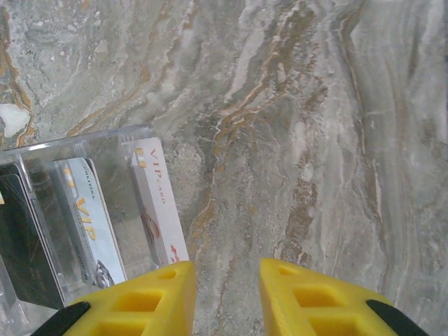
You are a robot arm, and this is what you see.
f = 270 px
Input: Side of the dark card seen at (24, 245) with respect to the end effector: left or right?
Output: Left.
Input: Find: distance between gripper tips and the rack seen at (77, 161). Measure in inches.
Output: 4.1in.
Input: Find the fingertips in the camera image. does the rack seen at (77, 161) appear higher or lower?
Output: Higher.
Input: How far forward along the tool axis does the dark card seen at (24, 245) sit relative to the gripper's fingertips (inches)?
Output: 2.2in.
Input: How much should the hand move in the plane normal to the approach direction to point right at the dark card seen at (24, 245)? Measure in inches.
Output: Left: 4.7in, down: 1.5in.
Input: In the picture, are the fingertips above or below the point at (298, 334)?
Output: Above.
